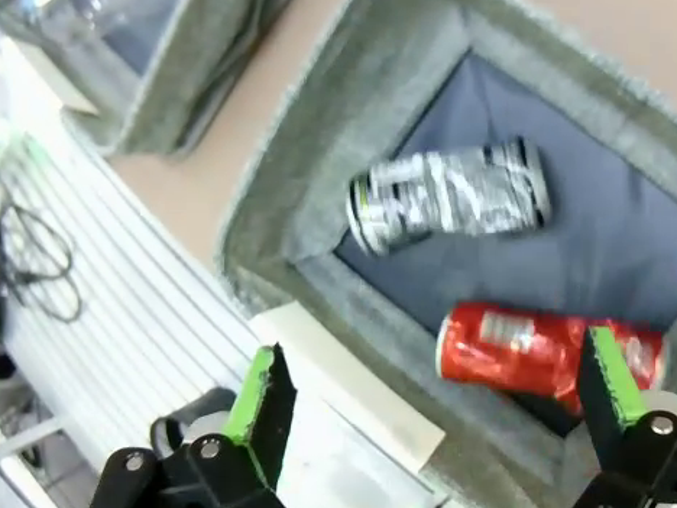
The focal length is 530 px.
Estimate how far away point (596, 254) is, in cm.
30.7
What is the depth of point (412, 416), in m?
0.295
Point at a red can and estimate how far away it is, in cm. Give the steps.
Pixel: (496, 346)
Edges: (545, 396), (556, 314)
Span in the image = √((556 - 545)² + (396 - 314)²) = 83 px
Real span ≈ 4.7 cm
Depth = focal length × real span / span in the image = 530 × 4.7 / 83 = 30.0 cm
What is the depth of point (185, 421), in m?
0.511
